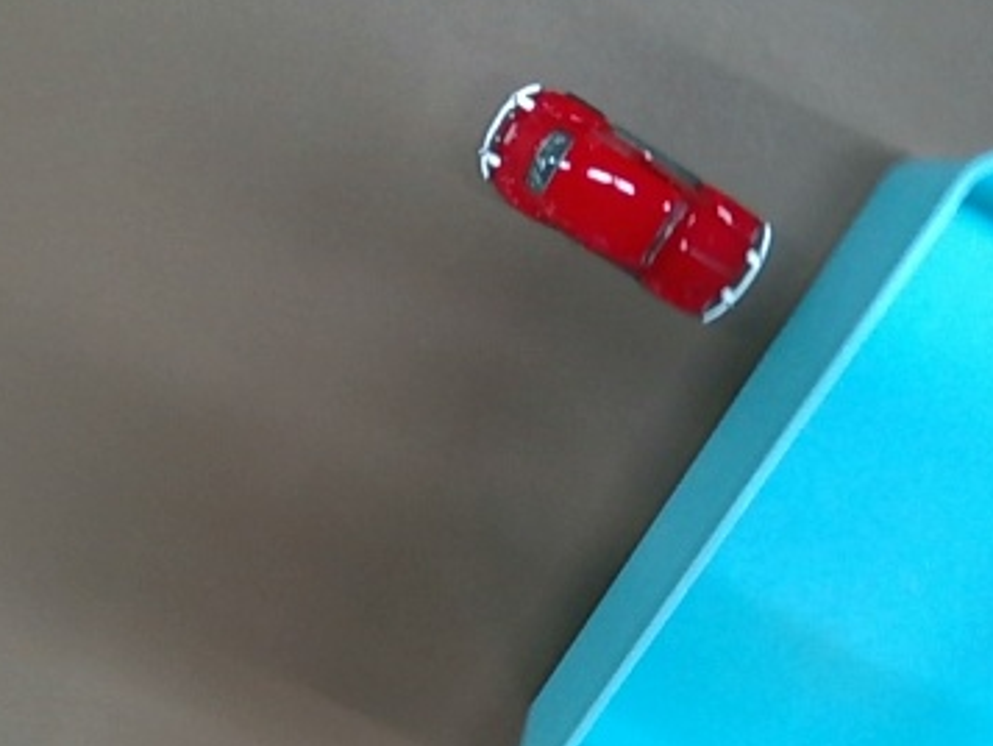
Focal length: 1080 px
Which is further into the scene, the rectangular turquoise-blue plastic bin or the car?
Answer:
The rectangular turquoise-blue plastic bin
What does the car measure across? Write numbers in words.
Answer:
Four centimetres
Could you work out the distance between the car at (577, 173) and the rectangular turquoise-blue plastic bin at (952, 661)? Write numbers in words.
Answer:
Twenty-eight centimetres
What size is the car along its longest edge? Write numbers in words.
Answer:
Twelve centimetres
